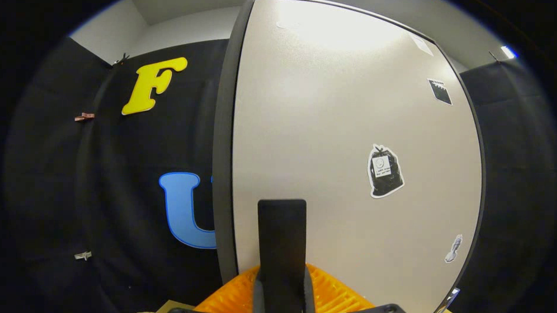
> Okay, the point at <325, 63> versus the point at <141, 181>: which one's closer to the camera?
The point at <325, 63> is closer to the camera.
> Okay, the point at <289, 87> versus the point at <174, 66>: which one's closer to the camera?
The point at <289, 87> is closer to the camera.
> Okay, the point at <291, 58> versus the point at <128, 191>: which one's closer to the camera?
The point at <291, 58> is closer to the camera.
